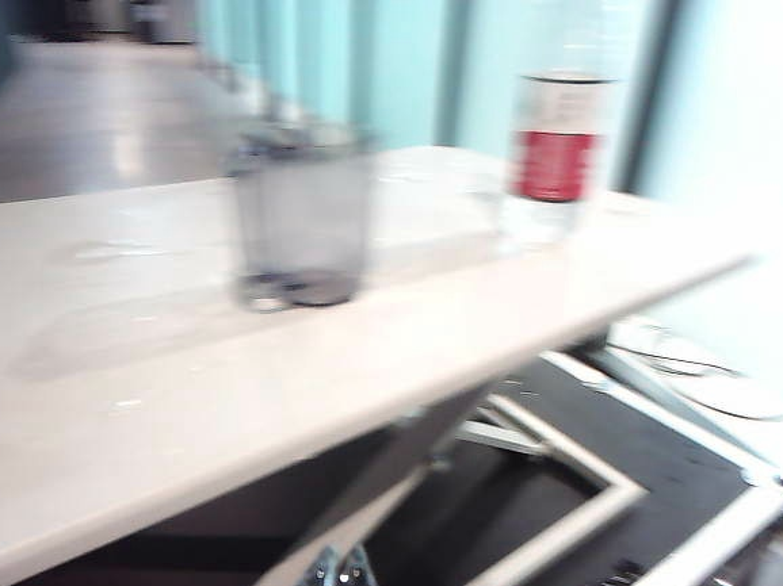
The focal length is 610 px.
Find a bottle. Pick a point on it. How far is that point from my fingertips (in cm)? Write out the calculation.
Where the fingertips would meet: pixel (341, 572), depth ~ 9.5 cm
Bottle: pixel (562, 87), depth ~ 45.4 cm
Ahead = object depth - fingertip depth = 45.4 - 9.5 = 35.9 cm
Right of the fingertips ~ 12.8 cm
Down from the fingertips ~ -21.4 cm
Distance = sqrt(ahead**2 + right**2 + down**2) = sqrt(35.9**2 + 12.8**2 + (-21.4)**2) = 43.7 cm
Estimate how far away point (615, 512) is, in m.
0.69
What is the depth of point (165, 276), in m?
0.42
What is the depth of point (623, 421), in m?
0.87
